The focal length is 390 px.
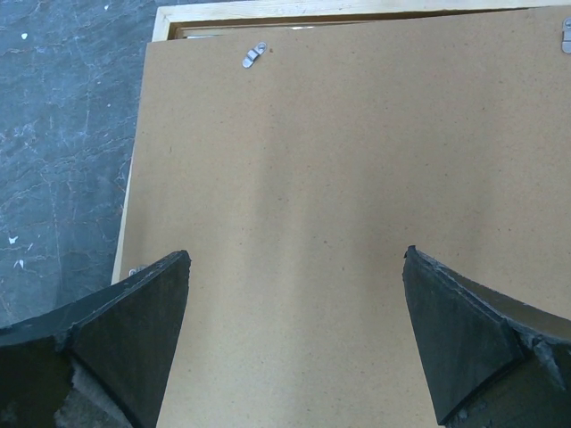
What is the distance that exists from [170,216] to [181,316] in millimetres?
163

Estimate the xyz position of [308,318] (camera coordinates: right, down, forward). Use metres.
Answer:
(0.015, 0.068, 0.251)

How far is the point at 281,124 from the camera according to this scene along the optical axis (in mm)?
274

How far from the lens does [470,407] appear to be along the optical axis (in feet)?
0.29

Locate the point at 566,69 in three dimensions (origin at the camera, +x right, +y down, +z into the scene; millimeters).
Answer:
(172, -89, 228)

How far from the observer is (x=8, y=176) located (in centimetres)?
37.6

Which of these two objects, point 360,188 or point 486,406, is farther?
point 360,188

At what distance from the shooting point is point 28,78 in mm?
383

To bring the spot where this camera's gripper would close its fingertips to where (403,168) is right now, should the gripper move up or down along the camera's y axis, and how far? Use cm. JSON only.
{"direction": "up", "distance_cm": 4.7}

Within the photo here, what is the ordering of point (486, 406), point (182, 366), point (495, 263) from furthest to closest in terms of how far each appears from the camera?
point (182, 366) > point (495, 263) > point (486, 406)

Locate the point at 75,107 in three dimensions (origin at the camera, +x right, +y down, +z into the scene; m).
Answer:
(-0.193, -0.098, 0.360)

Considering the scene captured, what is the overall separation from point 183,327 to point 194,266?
0.145 ft

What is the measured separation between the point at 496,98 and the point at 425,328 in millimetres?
182

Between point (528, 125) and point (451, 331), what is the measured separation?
0.19 metres

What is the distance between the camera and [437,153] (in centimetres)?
24.3

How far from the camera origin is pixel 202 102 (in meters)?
0.29

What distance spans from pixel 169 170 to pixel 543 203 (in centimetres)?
25.4

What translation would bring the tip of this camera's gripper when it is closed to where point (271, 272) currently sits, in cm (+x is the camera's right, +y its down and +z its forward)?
(-1.3, 2.2, 11.3)

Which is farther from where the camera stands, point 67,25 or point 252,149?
point 67,25

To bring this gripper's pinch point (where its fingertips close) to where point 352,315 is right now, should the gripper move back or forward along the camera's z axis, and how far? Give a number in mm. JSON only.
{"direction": "forward", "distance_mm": 93}

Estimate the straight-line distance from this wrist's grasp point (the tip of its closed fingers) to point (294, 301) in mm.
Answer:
113

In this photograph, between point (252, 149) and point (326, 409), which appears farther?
point (252, 149)

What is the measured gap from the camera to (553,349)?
0.196 feet

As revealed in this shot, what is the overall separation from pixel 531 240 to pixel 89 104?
1.209 feet

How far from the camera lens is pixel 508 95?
23.5 cm

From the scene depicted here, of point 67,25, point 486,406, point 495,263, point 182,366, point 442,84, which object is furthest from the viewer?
point 67,25

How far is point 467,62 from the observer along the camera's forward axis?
0.24m
